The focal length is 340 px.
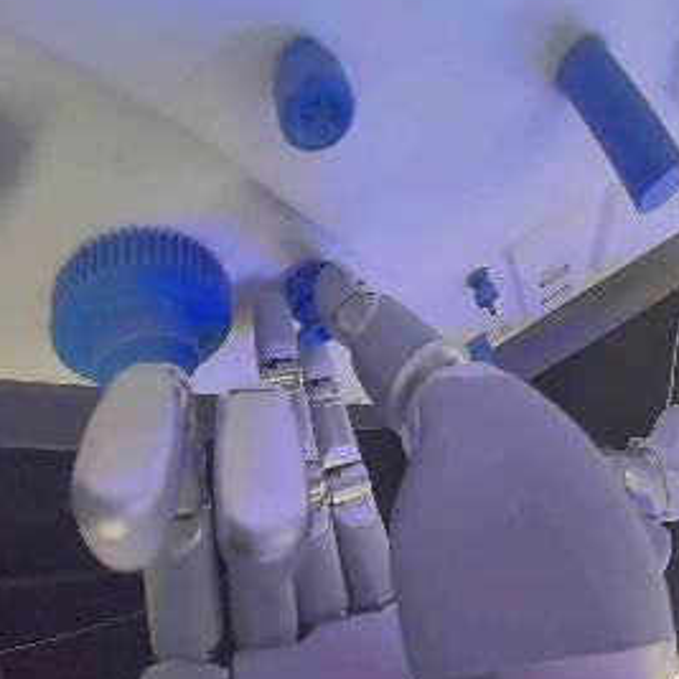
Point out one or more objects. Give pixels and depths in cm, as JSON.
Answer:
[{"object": "blue gear", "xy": [143, 296], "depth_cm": 9.2}]

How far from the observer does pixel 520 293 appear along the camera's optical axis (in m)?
0.228

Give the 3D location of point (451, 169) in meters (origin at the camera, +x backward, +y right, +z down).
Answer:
(-0.106, 0.035, -0.046)

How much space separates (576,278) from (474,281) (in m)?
0.127

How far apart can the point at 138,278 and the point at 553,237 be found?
19.7 cm

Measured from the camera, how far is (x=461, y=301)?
0.691ft

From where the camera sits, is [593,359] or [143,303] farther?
[593,359]

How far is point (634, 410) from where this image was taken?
55.7 centimetres

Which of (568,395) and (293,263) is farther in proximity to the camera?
(568,395)

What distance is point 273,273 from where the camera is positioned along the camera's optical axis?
129mm

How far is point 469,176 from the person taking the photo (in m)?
0.110

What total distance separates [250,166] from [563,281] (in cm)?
23.6

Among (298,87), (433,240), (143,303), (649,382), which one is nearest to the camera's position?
(298,87)

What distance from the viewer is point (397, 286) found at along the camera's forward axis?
16.9cm

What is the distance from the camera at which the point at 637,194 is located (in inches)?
2.45

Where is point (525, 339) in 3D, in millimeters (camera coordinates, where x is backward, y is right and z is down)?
(-357, 212, -5)

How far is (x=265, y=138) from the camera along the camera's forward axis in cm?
8.3

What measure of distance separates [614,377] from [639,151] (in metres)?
0.742
